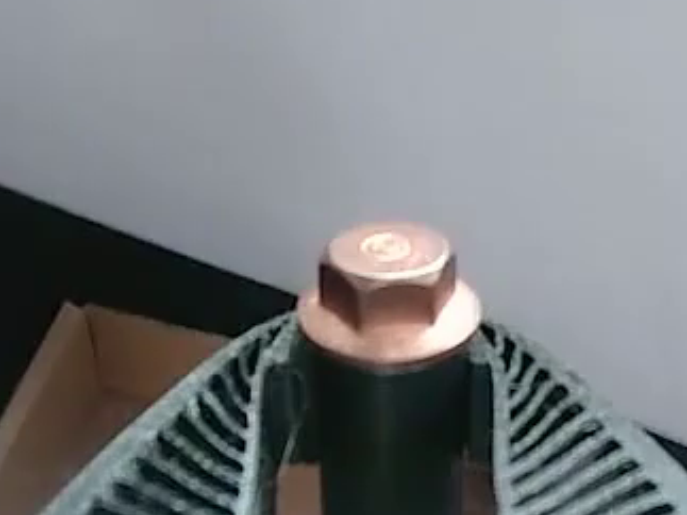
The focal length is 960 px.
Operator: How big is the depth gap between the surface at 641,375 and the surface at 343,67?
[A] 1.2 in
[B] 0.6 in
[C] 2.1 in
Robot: [C]
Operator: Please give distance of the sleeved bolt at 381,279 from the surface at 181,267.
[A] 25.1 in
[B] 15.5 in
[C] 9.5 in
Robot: [C]
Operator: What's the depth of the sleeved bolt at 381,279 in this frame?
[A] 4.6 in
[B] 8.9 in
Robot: [A]
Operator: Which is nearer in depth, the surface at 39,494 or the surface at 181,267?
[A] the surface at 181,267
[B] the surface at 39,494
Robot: [B]
